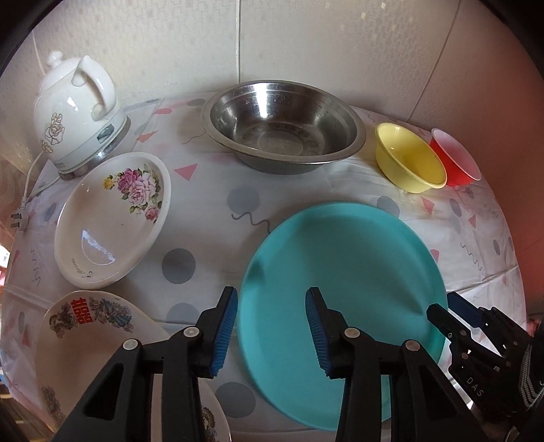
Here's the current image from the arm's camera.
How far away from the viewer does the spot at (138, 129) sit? ~23.9 centimeters.
